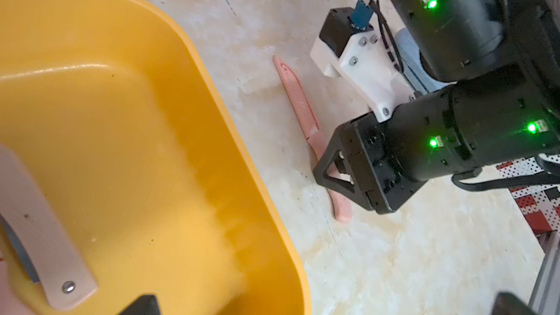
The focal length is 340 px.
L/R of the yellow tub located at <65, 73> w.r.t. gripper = left
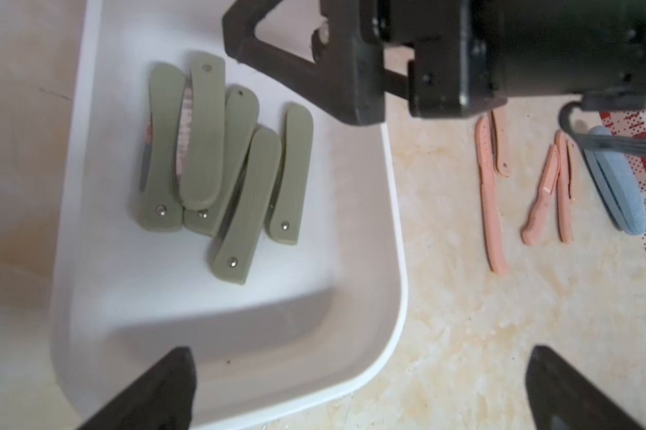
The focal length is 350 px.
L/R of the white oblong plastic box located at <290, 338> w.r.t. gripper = left
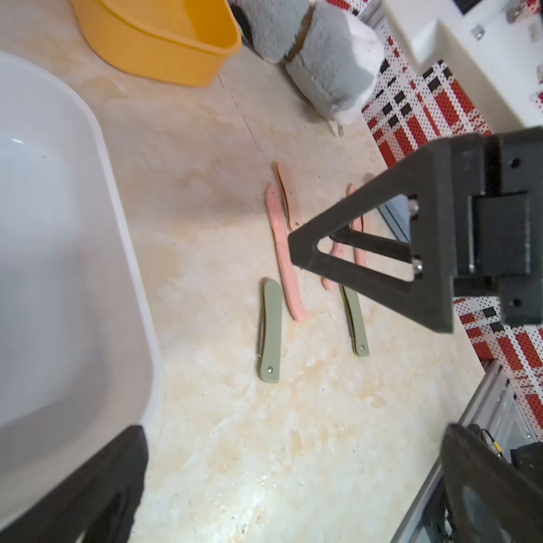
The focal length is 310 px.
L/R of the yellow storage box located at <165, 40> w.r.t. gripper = left
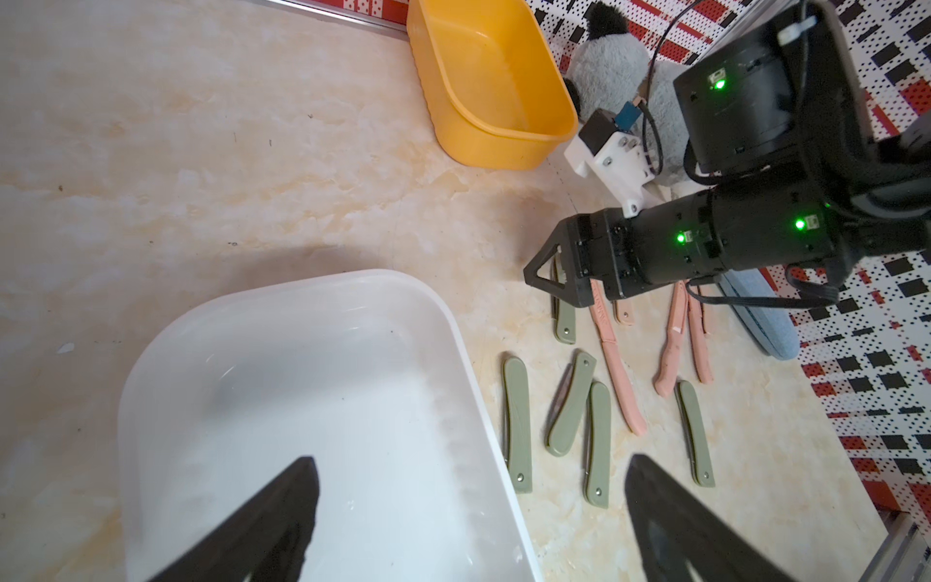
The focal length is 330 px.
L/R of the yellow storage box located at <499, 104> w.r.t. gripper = right
